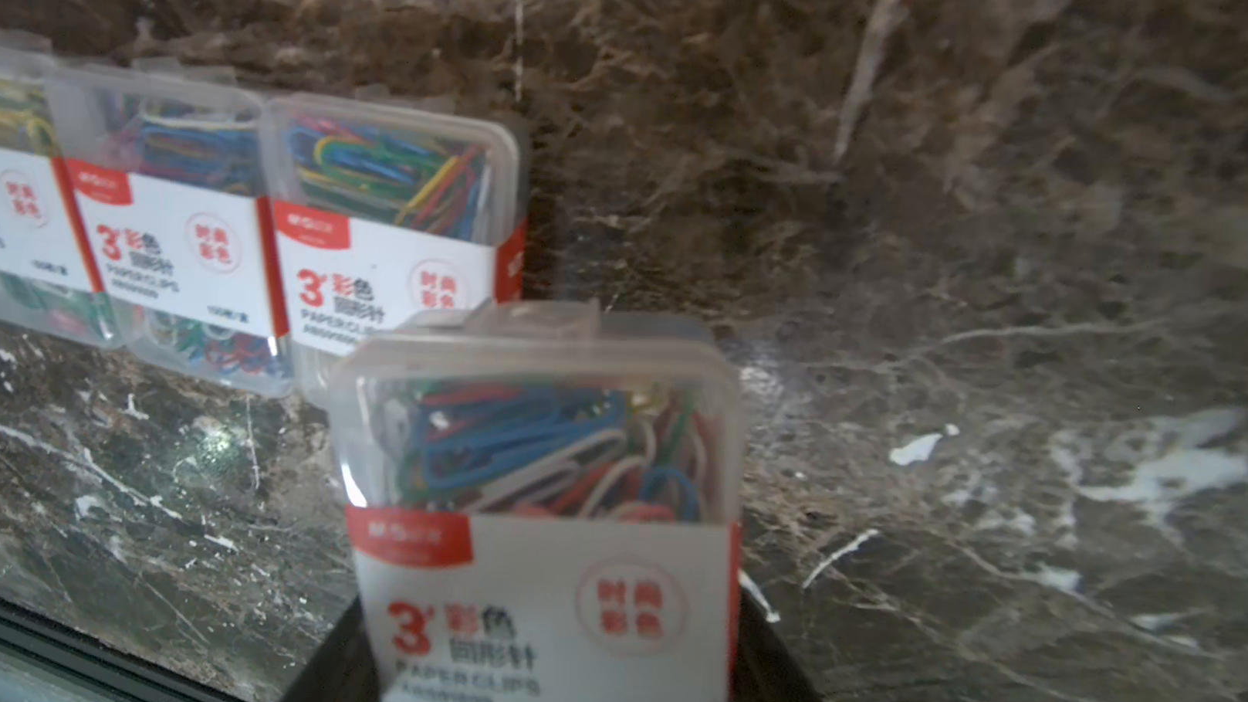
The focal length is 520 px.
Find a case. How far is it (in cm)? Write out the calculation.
Position in the image: (360, 159)
Endpoints: (267, 145), (527, 190)
Size in pixels = sqrt((527 - 267)**2 + (190 - 145)**2) = 264 px
Actual size ~ 5.3 cm
Distance = focal length * actual size / size in pixels = 520 * 5.3 / 264 = 10.4 cm
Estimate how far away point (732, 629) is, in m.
0.063
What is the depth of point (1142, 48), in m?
0.082
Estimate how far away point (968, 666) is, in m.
0.144
